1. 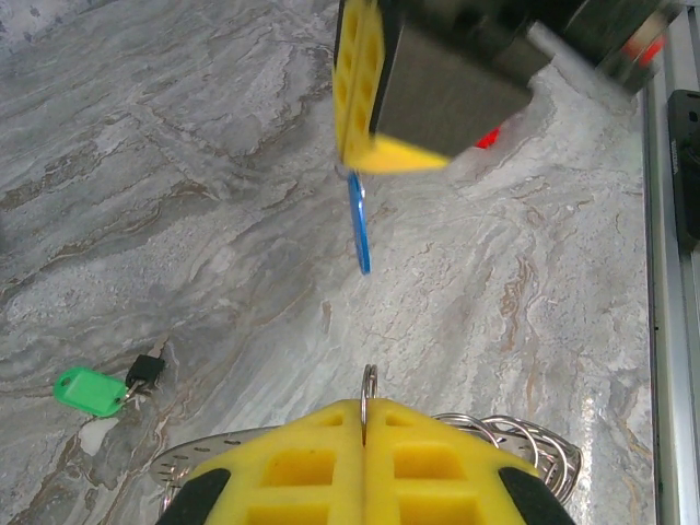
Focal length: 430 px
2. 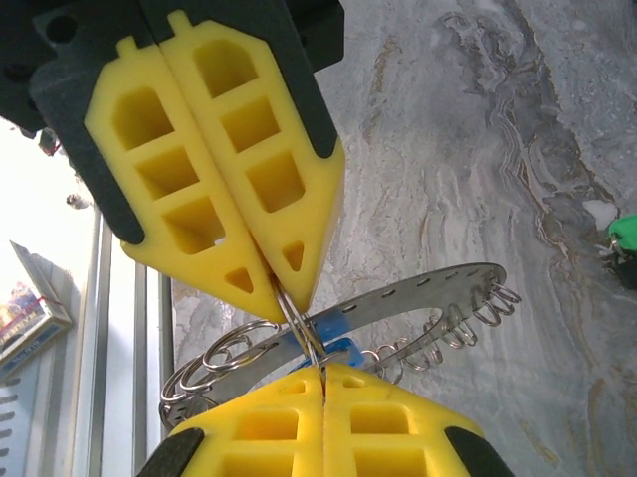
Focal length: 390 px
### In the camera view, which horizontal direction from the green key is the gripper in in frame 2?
left

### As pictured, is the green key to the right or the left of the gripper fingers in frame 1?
left

